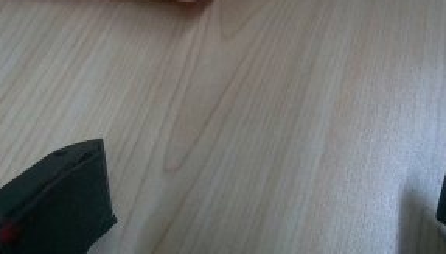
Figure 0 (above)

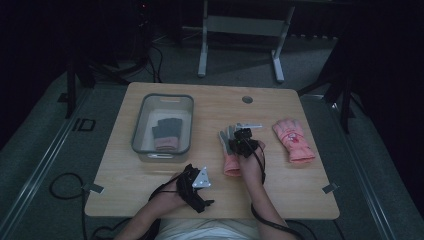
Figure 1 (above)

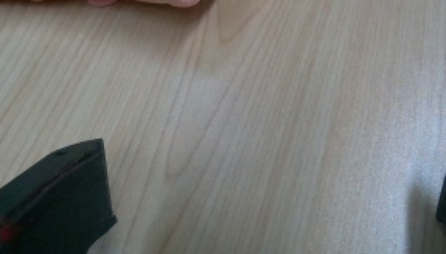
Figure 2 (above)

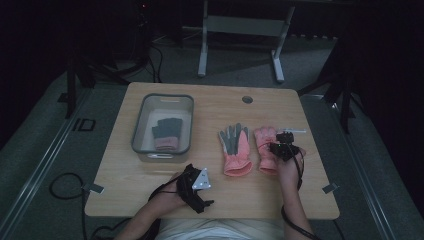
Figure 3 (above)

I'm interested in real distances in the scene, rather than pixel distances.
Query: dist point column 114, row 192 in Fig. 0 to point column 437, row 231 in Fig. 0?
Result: About 10 cm
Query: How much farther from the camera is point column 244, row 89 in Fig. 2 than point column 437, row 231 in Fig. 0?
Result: 3 cm
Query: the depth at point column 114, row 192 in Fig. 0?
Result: About 11 cm
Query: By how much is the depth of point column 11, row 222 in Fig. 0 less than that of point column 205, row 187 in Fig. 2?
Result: 5 cm
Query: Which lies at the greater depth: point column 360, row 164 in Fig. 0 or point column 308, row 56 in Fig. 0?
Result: Point column 308, row 56 in Fig. 0
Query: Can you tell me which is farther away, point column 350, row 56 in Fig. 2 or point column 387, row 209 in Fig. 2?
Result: Point column 350, row 56 in Fig. 2
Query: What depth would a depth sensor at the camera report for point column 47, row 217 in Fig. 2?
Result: About 7 cm
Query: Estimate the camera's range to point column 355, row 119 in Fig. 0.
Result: About 11 cm
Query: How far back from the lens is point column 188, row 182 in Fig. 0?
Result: About 11 cm
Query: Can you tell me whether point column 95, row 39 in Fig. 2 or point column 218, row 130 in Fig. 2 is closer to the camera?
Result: Point column 218, row 130 in Fig. 2
